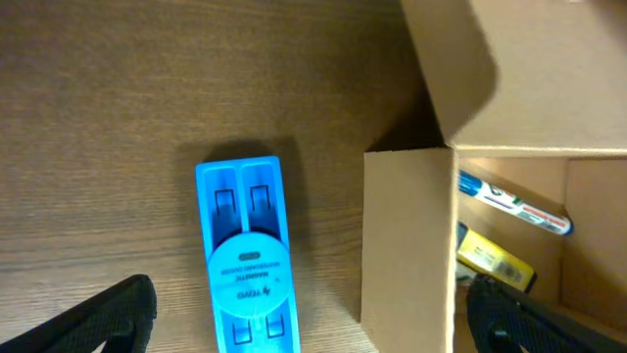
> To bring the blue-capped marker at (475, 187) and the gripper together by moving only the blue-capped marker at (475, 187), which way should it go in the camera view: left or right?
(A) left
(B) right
(A)
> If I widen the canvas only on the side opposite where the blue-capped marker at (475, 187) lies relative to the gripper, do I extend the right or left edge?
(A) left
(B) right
(A)
